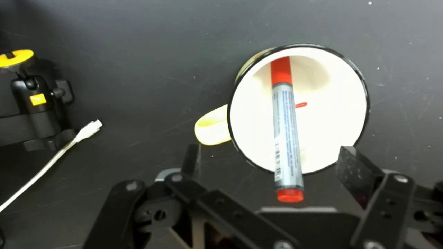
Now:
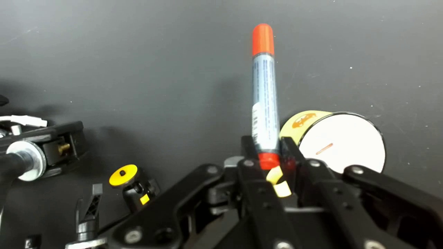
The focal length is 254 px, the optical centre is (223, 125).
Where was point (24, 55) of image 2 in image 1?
out of view
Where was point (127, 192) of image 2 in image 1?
[15, 84]
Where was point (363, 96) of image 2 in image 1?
[372, 51]
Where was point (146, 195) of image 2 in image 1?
[42, 94]
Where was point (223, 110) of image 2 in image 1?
[173, 14]
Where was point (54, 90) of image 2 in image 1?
out of view
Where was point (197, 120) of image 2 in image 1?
[135, 18]
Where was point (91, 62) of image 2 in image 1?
out of view
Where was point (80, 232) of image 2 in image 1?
out of view
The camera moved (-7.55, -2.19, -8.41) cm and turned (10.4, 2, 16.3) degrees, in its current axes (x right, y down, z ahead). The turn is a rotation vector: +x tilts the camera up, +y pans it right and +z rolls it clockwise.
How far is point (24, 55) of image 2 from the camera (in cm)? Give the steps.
Same point in image 1: out of view, so can't triangulate
Estimated depth: about 30.6 cm
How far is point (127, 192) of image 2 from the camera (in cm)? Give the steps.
Same point in image 1: (15, 84)
Lens distortion: small
Without the rotation = (15, 84) rotated by (-10.4, -2, -16.3) degrees = (1, 193)
Parallax in x = 1 - 127 = -126 px
Pixels from centre = 1 - 223 = -222 px
Depth = (focal length * move right - pixels from centre * move ahead) / parallax = (254 * (-7.55) - (-222) * (-8.41)) / (-126) = (-1917.7 - 1867.02) / (-126) = -3784.72 / (-126) = 30.0 cm
